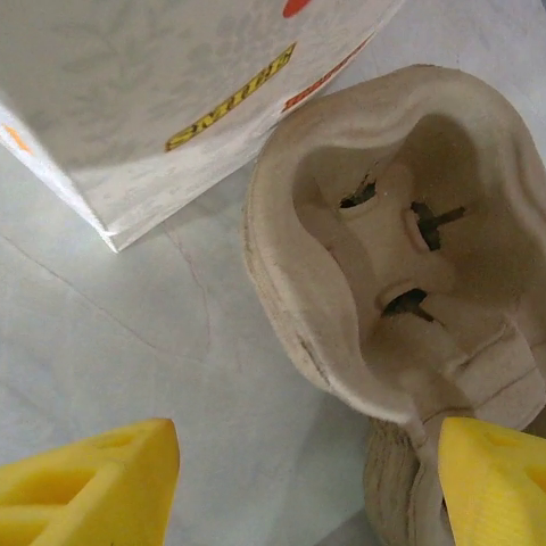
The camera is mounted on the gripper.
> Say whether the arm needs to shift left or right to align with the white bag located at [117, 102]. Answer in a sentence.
Measured against the claw, the white bag located at [117, 102] lies left.
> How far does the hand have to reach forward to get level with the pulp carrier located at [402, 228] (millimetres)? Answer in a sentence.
Measured along the approach axis, the fingertips are short of the pulp carrier located at [402, 228] by 109 millimetres.
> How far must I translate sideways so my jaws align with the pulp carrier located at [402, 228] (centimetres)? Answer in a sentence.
Measured sideways from the fingers, the position of the pulp carrier located at [402, 228] is 4.1 centimetres to the right.
